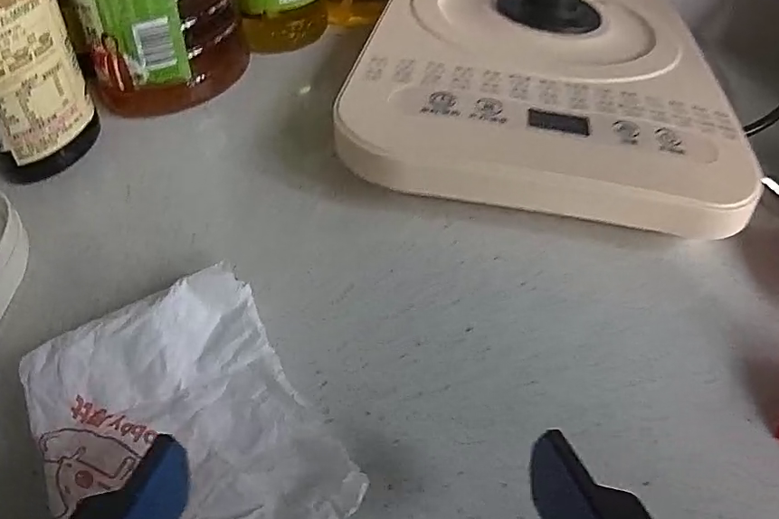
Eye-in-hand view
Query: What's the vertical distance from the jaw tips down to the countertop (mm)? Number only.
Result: 18
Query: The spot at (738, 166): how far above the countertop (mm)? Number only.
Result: 28
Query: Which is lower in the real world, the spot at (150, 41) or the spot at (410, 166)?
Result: spot at (410, 166)
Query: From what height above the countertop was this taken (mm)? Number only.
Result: 143
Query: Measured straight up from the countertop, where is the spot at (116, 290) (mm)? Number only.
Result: 0
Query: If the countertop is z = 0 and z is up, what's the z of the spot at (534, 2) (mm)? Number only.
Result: 36
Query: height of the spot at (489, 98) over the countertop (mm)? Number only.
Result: 27
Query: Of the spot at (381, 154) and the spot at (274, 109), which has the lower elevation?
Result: spot at (274, 109)
